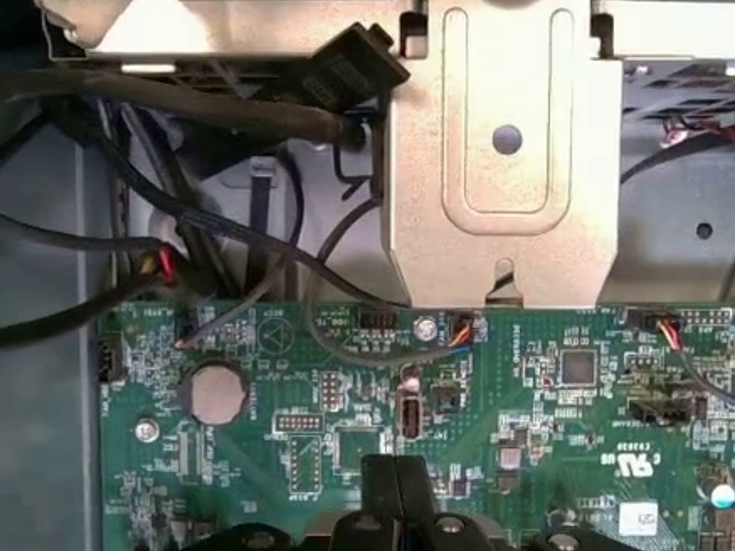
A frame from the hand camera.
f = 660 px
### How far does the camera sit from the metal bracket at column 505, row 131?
From the viewpoint of this photo, the metal bracket at column 505, row 131 is 14 cm away.

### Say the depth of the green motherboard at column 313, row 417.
From where the picture was taken, the green motherboard at column 313, row 417 is about 23 cm away.

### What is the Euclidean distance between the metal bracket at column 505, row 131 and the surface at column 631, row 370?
Between the metal bracket at column 505, row 131 and the surface at column 631, row 370, the distance is 12 cm.

